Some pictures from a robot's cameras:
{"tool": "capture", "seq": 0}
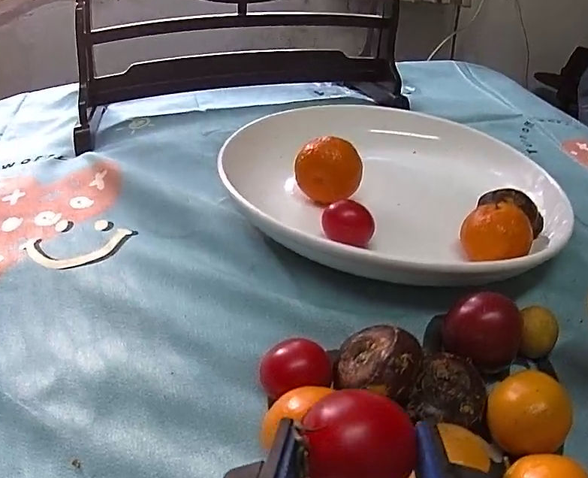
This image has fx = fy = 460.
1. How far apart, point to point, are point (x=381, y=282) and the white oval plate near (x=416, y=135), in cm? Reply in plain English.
~21.1 cm
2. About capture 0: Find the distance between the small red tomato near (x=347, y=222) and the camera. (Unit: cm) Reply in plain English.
It's 26.3 cm away.
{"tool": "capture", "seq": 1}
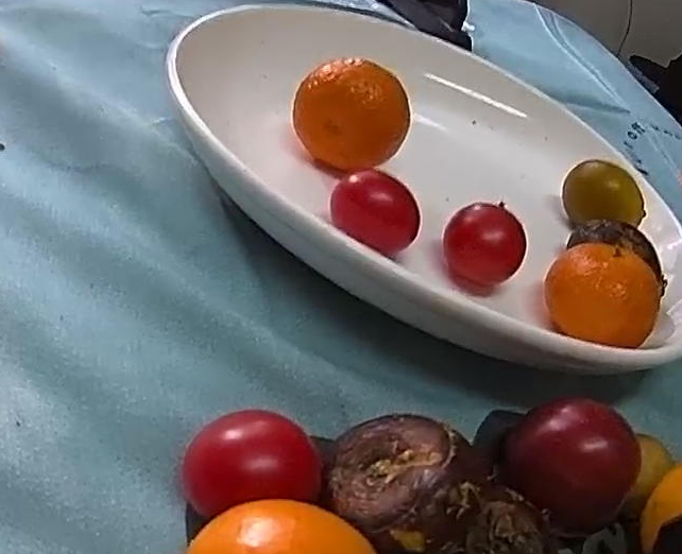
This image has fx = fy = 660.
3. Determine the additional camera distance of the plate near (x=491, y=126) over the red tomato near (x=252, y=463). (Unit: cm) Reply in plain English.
Roughly 23.8 cm farther from the camera.
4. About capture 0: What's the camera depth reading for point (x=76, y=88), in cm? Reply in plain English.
Roughly 59.2 cm from the viewpoint.
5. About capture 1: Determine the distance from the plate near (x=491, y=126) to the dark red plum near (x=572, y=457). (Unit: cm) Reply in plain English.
About 25.3 cm.
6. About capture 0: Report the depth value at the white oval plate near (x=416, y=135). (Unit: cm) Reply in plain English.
Looks like 41.7 cm.
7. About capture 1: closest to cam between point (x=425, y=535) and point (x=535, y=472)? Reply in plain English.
Going with point (x=425, y=535).
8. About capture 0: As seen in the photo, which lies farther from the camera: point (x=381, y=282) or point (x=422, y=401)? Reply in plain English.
The farther one is point (x=381, y=282).
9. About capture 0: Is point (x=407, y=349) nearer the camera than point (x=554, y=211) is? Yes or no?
Yes
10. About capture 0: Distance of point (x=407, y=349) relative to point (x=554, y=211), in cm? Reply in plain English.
I get 20.1 cm.
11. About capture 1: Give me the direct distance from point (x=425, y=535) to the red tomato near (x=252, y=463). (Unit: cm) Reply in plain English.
I'd say 4.0 cm.
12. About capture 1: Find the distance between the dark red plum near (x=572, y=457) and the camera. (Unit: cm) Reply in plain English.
Depth: 15.8 cm.
